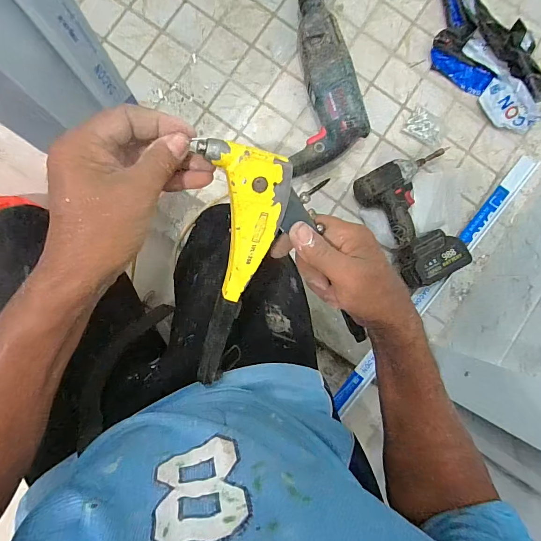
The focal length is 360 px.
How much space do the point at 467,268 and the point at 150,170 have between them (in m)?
0.739

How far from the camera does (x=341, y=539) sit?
204mm

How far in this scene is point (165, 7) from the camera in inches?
29.20

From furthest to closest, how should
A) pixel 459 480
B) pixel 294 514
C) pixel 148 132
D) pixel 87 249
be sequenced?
1. pixel 459 480
2. pixel 148 132
3. pixel 87 249
4. pixel 294 514

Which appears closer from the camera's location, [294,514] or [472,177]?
[294,514]

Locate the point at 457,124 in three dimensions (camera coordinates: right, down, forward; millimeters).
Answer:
(397, -311, 769)

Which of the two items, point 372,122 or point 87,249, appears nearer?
point 87,249

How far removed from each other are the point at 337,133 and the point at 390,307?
1.562 feet

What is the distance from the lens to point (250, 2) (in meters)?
0.756

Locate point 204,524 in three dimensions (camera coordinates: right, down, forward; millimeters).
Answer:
(-38, 148, 210)

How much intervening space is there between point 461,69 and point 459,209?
0.300m

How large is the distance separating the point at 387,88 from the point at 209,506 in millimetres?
817

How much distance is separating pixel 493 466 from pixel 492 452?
17mm

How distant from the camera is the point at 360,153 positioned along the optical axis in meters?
0.765

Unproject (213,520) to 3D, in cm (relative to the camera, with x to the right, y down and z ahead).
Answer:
(-3.3, 14.7, 21.3)

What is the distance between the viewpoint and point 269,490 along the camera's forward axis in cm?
23.4

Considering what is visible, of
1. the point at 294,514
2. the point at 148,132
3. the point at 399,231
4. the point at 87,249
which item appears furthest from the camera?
the point at 399,231

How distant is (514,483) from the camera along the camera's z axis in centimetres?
44.2

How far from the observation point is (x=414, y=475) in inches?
13.76

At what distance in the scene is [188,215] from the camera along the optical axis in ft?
2.290

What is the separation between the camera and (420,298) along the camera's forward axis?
737 millimetres

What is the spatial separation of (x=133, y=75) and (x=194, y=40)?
0.145 meters

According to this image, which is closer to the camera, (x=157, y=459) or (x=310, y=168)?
(x=157, y=459)
